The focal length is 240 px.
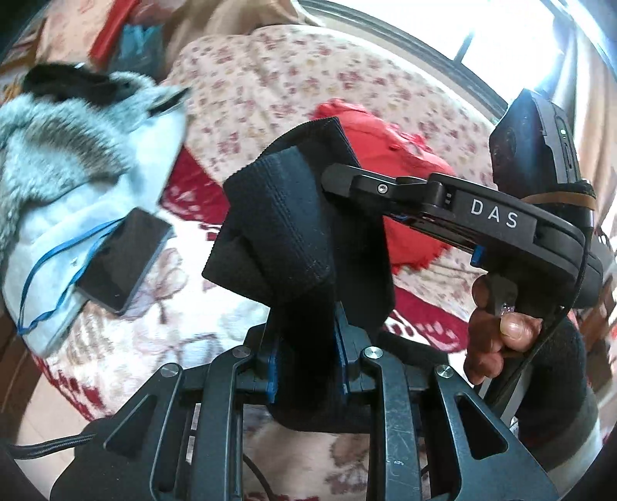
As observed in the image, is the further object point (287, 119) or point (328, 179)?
point (287, 119)

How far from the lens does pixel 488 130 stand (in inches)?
19.81

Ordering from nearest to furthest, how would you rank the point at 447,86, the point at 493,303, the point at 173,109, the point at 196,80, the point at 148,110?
the point at 493,303 < the point at 148,110 < the point at 173,109 < the point at 196,80 < the point at 447,86

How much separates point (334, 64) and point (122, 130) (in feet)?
1.792

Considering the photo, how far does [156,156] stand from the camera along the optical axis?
0.309 m

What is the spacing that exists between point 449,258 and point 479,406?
2.091ft

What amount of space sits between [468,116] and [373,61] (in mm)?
330

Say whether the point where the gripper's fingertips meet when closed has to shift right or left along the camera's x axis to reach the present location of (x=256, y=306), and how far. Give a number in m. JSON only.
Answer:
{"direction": "left", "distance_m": 0.058}

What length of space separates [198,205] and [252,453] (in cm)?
37.9

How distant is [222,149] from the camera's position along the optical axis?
0.529 meters

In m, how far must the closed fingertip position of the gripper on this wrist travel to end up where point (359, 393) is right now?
0.069

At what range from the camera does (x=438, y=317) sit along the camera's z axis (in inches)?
16.06

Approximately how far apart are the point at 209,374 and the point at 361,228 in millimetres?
109

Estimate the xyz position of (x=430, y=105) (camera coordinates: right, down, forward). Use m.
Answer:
(0.353, -0.414, 0.506)

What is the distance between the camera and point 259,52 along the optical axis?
1.605ft

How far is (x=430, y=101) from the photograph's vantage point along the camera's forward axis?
0.503m

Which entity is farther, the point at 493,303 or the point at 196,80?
the point at 196,80

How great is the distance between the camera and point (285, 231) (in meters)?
0.074

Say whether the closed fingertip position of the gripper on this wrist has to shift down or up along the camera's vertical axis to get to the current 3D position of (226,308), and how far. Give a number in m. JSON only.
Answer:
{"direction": "down", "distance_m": 0.029}

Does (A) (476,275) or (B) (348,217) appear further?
(A) (476,275)

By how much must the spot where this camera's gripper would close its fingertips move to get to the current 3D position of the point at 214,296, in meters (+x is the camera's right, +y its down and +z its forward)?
(-0.105, 0.016, 0.129)

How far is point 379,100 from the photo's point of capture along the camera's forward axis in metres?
0.512

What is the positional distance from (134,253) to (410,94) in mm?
717

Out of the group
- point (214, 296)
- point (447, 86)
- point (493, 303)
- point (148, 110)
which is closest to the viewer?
point (493, 303)

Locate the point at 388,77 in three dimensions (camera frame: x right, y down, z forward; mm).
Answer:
(229, -483, 493)

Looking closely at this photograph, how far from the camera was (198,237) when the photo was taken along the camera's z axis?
0.320 m

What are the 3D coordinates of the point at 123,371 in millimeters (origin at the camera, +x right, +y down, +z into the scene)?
(-176, 115, 158)
